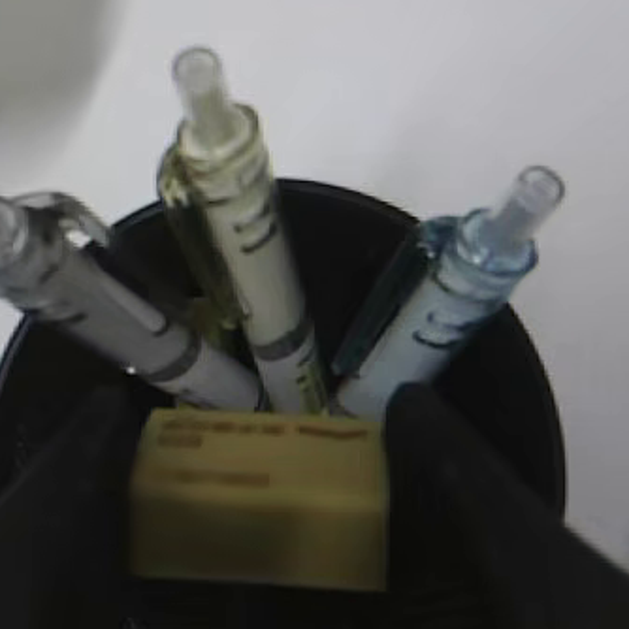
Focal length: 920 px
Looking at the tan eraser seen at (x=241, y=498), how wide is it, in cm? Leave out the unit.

2.0

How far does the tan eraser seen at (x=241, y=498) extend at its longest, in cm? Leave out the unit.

2.9

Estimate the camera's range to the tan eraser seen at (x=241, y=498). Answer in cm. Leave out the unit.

10.6

